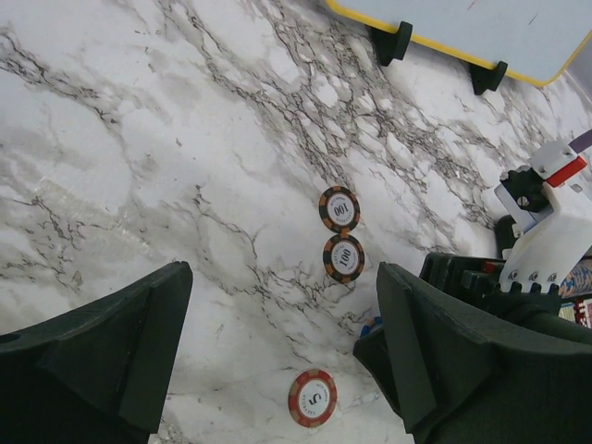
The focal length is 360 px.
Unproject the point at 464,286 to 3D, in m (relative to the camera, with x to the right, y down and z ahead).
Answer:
(0.091, 0.033, 0.198)

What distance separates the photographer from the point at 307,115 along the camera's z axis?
303 millimetres

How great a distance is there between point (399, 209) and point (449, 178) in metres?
0.085

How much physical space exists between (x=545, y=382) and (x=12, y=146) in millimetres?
256

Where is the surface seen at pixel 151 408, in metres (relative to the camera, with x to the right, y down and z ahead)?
(-0.045, 0.056, 0.110)

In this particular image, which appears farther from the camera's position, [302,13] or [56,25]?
[302,13]

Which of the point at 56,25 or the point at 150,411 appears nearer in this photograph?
the point at 150,411

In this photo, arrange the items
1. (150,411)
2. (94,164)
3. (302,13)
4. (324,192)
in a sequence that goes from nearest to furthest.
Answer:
(150,411) → (94,164) → (324,192) → (302,13)

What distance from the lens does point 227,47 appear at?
276 millimetres

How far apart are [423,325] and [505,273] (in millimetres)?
128

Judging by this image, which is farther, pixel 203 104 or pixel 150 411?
pixel 203 104

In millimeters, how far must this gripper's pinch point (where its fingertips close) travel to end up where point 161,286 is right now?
49

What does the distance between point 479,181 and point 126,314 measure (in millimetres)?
404

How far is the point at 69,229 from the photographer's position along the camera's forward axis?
209mm

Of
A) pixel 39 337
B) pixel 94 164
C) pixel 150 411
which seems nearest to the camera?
pixel 39 337

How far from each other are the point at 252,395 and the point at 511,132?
433 millimetres

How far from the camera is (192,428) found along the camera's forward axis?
0.735ft

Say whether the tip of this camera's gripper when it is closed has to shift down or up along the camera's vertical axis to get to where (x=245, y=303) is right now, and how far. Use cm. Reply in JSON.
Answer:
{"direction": "down", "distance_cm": 3.5}

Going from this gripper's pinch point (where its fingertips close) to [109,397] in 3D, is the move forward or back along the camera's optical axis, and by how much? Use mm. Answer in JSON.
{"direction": "back", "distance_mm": 63}

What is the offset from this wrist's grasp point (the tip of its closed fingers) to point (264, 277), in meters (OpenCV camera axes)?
(-0.019, 0.018, 0.113)

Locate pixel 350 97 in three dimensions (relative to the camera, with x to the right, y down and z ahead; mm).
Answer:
(47, -117, 330)

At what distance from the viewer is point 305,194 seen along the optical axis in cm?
29.1

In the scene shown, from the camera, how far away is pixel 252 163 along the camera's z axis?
272 millimetres

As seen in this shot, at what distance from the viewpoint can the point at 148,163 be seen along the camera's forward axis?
23.6 cm

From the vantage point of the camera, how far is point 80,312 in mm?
91

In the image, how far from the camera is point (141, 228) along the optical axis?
0.228 meters
